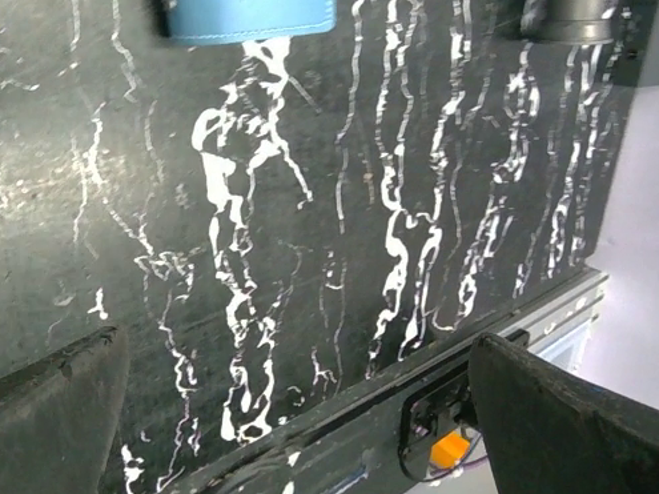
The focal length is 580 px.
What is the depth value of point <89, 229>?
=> 25.1 centimeters
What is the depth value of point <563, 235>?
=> 61.8 centimeters
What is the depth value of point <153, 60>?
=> 24.8 centimeters
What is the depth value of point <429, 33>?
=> 37.0 centimeters
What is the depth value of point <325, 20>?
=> 26.1 centimeters
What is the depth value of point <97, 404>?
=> 12.5 centimeters
